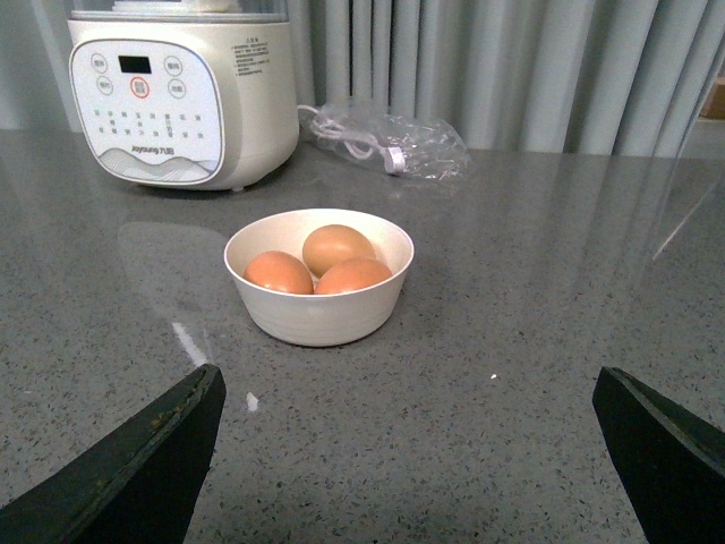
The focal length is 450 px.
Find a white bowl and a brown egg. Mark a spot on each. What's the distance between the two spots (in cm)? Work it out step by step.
White bowl: pixel (303, 320), depth: about 25.0 cm
Brown egg: pixel (275, 271), depth: about 27.0 cm
Gap across the image: about 3.3 cm
Depth gap = 27.0 - 25.0 = 2.0 cm
Distance = sqrt(gap across the image^2 + depth gap^2) = sqrt(3.3^2 + 2.0^2) = 3.9 cm
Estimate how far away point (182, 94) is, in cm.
40.8
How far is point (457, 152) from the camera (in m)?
0.549
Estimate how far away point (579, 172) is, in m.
0.587
